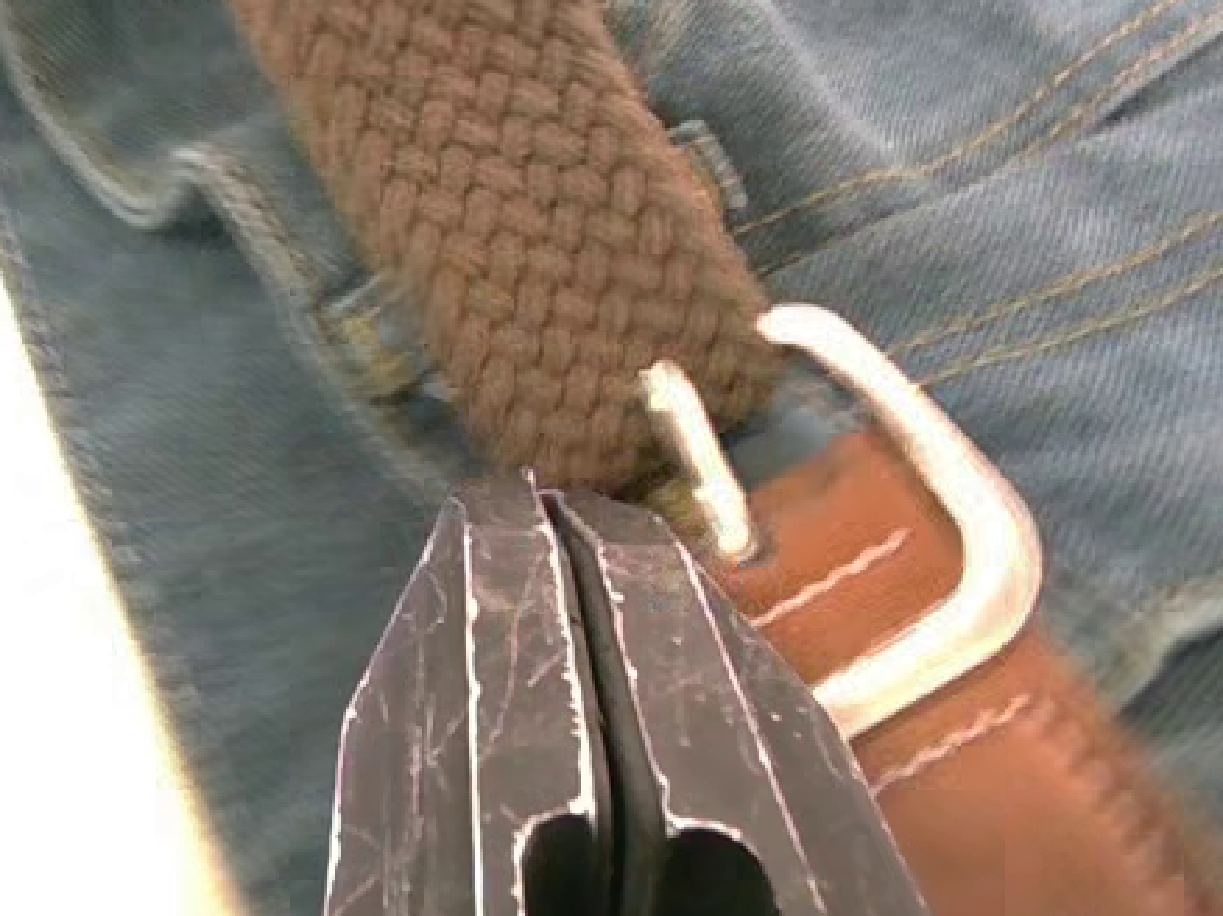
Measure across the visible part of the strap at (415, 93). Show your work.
Real size ≈ 3.1 cm
Endpoints: (305, 143), (595, 12)
Apparent size = sqrt((595 - 305)^2 + (143 - 12)^2) = 318 px
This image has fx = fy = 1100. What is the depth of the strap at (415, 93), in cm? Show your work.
Depth = focal length * real size / apparent size = 1100 * 3.1 / 318 = 10.7 cm
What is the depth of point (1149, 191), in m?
0.134
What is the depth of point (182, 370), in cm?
13.4
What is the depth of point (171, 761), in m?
0.110
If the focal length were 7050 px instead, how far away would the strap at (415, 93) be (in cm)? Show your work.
Depth = focal length * real size / apparent size = 7050 * 3.1 / 318 = 68.7 cm
